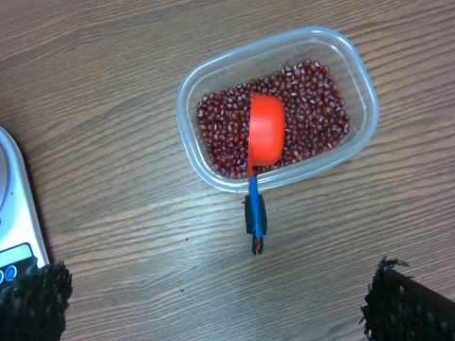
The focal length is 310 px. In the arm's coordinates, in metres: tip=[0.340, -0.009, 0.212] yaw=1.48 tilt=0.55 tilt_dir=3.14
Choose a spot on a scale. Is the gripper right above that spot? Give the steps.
Scale: pixel (1, 249)
Where the gripper would land: (235, 228)
Gap right in the image ≈ -0.234 m
Gap up in the image ≈ -0.022 m
Image right, in the arm's axes = (cos(yaw), sin(yaw)) = (cos(1.48), sin(1.48)) = (0.091, 0.996)
Image up, in the arm's axes = (-sin(yaw), cos(yaw)) = (-0.996, 0.091)
Move = gap right × image right + gap up × image up = -0.234 × (0.091, 0.996) + (-0.022) × (-0.996, 0.091) = (0.001, -0.235) m
Goal = tip + move = (0.340, -0.009) + (0.001, -0.235) = (0.341, -0.244) m
Length of the move = √(0.001² + (-0.235)²) = 0.235 m
Lined up (within 0.02 m)? 0.235 ≥ 0.02, so no
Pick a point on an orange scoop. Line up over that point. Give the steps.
Orange scoop: pixel (266, 119)
Where the gripper would land: (235, 228)
Gap right in the image ≈ 0.027 m
Gap up in the image ≈ 0.093 m
Image right, in the arm's axes = (cos(yaw), sin(yaw)) = (cos(1.48), sin(1.48)) = (0.091, 0.996)
Image up, in the arm's axes = (-sin(yaw), cos(yaw)) = (-0.996, 0.091)
Move = gap right × image right + gap up × image up = 0.027 × (0.091, 0.996) + 0.093 × (-0.996, 0.091) = (-0.090, 0.035) m
Goal = tip + move = (0.340, -0.009) + (-0.090, 0.035) = (0.250, 0.026) m
Length of the move = √((-0.090)² + 0.035²) = 0.097 m
Lined up to begin with (within 0.02 m)? 0.097 ≥ 0.02, so no
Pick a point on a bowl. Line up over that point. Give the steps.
Bowl: pixel (318, 44)
Where the gripper would land: (235, 228)
Gap right in the image ≈ 0.072 m
Gap up in the image ≈ 0.163 m
Image right, in the arm's axes = (cos(yaw), sin(yaw)) = (cos(1.48), sin(1.48)) = (0.091, 0.996)
Image up, in the arm's axes = (-sin(yaw), cos(yaw)) = (-0.996, 0.091)
Move = gap right × image right + gap up × image up = 0.072 × (0.091, 0.996) + 0.163 × (-0.996, 0.091) = (-0.156, 0.087) m
Goal = tip + move = (0.340, -0.009) + (-0.156, 0.087) = (0.184, 0.078) m
Length of the move = √((-0.156)² + 0.087²) = 0.179 m
Lined up to begin with (within 0.02 m)? 0.179 ≥ 0.02, so no
